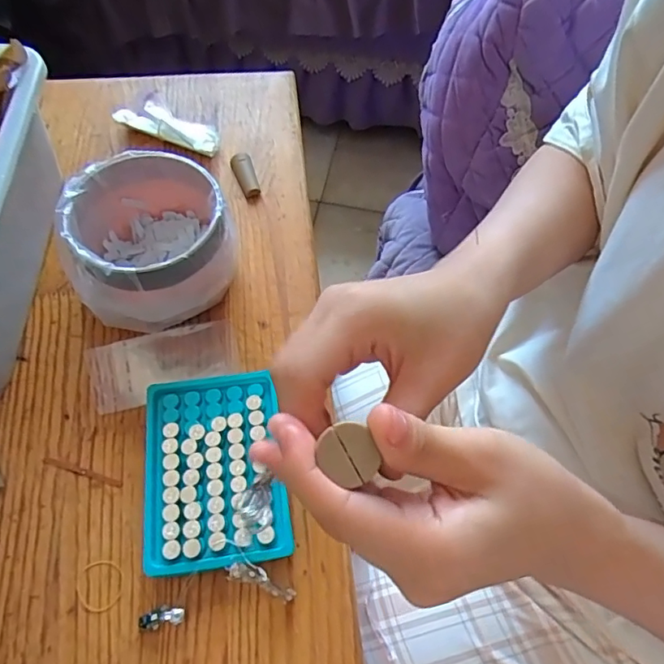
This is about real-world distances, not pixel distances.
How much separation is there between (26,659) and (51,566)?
5.2 centimetres

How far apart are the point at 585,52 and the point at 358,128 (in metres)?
0.941

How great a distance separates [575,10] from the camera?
0.376 m

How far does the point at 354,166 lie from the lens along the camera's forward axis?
123.7 cm

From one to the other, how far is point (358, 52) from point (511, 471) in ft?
3.465

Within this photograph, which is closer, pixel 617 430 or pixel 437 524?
pixel 437 524

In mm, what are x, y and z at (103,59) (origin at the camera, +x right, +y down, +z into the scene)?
(-547, -652, 1253)

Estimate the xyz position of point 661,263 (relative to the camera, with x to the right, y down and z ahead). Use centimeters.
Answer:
(14.7, -3.1, 23.4)

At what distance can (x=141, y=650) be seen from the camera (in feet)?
1.066

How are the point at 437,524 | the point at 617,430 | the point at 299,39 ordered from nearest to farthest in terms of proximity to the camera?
the point at 437,524, the point at 617,430, the point at 299,39

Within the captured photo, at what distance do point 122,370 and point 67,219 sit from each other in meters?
0.121

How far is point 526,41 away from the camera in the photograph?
0.393 meters

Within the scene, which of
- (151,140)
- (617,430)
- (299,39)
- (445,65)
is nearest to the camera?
(617,430)

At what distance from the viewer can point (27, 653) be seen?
323 mm

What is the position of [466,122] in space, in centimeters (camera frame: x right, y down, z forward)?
(11.2, -17.5, 43.6)

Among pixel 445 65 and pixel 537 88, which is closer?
pixel 537 88

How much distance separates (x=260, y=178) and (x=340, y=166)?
76.0 centimetres

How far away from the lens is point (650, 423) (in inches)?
11.61

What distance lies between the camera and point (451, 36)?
44.6 cm

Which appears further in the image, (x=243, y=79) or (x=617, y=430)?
(x=243, y=79)

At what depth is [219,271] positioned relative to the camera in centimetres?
41.7

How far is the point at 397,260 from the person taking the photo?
0.627 m

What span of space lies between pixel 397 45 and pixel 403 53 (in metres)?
0.025
